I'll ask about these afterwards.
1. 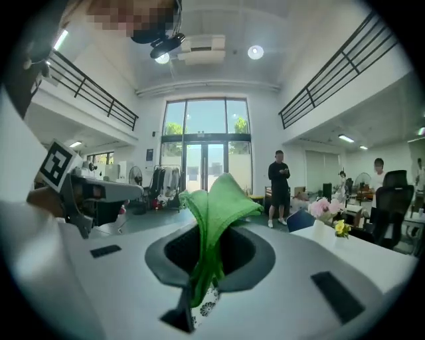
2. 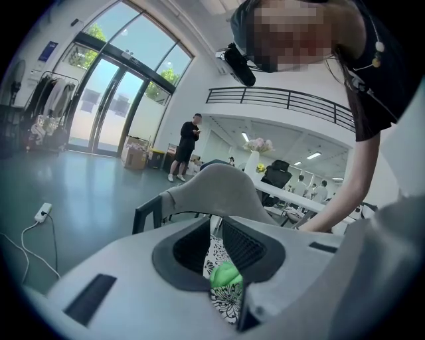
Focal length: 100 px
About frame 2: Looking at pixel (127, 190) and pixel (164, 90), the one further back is pixel (164, 90).
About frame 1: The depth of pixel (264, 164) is 3.1 meters.
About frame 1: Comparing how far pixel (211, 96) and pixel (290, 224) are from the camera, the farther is pixel (211, 96).
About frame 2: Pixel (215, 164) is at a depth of 0.5 meters.
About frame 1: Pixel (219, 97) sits 3.5 meters from the camera.
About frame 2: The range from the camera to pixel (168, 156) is 2.7 meters.
